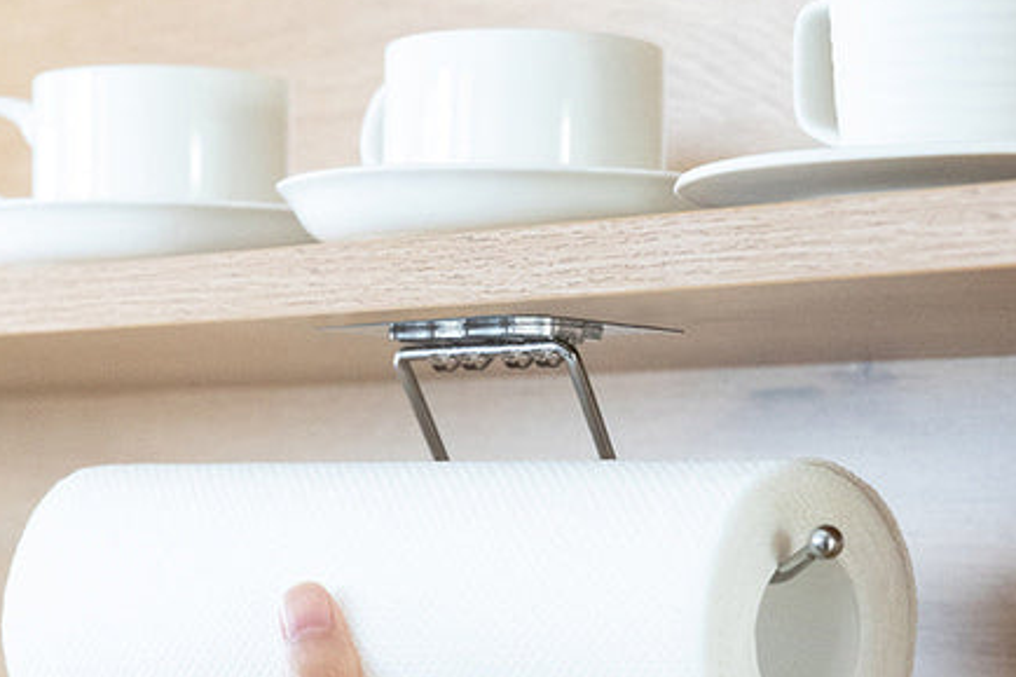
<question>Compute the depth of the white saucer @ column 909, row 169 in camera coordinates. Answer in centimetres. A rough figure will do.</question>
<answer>Approx. 82 centimetres</answer>
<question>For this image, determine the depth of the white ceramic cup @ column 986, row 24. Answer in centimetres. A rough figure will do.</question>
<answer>Approx. 82 centimetres</answer>
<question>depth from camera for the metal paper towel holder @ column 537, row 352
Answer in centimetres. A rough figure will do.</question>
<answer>Approx. 92 centimetres</answer>
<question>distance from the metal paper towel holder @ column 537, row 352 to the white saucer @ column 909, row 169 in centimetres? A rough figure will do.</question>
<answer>Approx. 15 centimetres</answer>
